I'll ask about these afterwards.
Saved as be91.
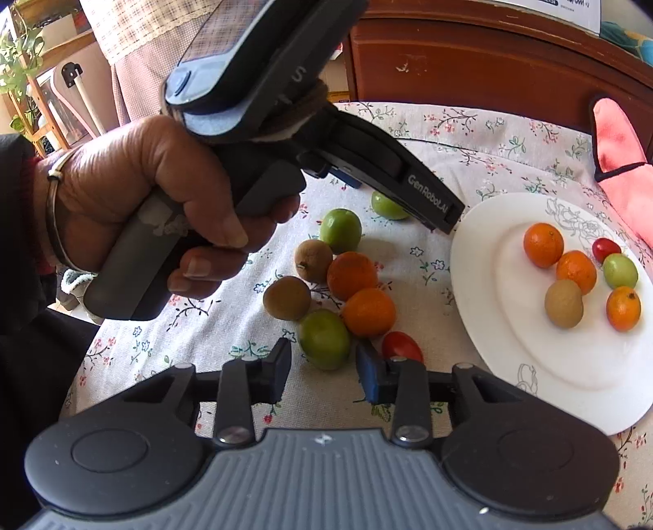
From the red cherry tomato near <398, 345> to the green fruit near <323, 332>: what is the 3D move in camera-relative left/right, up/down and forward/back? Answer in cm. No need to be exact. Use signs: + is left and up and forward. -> (4, 1, 0)
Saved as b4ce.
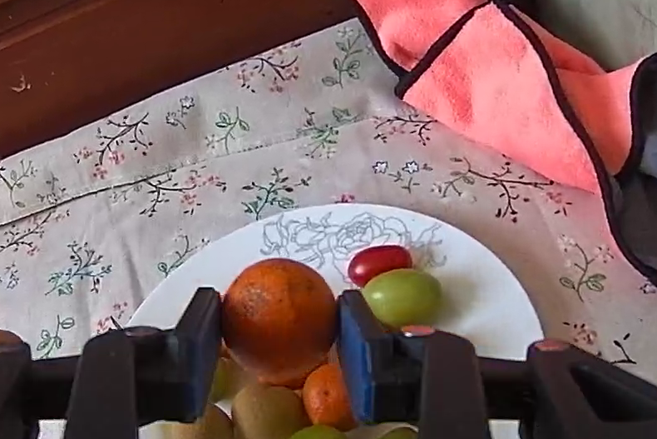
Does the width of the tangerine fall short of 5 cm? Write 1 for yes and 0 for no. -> 1
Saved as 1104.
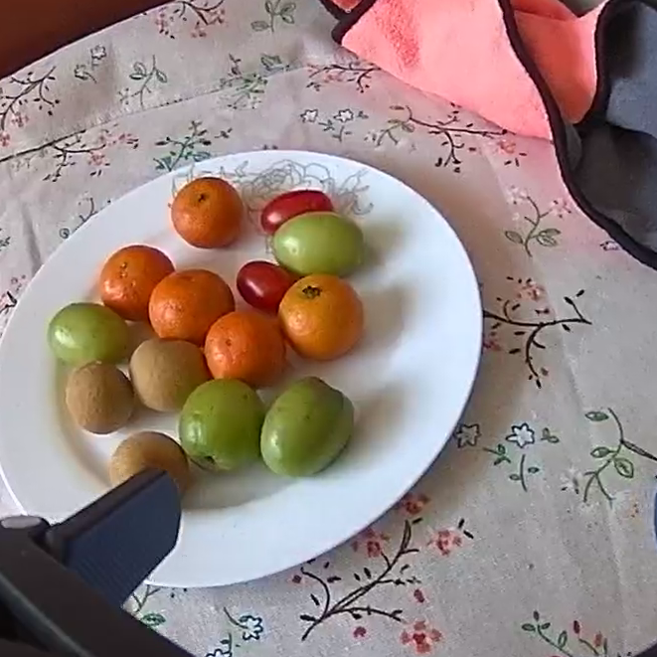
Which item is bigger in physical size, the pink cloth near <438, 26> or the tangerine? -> pink cloth
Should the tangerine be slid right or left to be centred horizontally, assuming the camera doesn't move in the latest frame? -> right
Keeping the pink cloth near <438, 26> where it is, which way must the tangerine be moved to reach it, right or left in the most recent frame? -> right
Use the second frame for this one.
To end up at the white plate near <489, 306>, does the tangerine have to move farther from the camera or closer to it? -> farther
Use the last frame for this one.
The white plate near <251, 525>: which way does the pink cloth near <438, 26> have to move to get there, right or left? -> left
